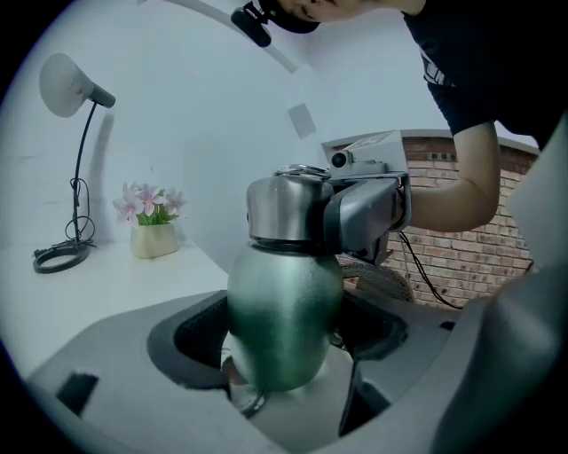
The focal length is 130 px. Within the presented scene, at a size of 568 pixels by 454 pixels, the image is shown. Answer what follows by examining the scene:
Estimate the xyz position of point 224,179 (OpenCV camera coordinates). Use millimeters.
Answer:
(-267, -207, 547)

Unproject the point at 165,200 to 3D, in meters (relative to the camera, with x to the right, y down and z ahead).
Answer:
(-0.272, -0.058, 0.245)

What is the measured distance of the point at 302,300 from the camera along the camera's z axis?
0.222 ft

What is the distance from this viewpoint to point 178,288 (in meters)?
0.166

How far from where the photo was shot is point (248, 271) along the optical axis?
0.075m

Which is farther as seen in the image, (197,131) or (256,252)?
(197,131)

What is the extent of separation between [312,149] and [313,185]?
0.974 meters

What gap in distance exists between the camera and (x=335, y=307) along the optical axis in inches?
3.03

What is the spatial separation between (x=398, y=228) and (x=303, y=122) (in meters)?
1.023

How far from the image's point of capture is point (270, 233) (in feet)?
0.249

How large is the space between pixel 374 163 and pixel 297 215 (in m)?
0.112

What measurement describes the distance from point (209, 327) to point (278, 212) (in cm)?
8.3

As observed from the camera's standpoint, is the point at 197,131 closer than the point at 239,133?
Yes

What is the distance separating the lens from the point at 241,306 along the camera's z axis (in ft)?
0.241

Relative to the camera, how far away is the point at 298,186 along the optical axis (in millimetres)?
67

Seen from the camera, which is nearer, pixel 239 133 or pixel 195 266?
pixel 195 266

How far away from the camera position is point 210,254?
53.1 cm
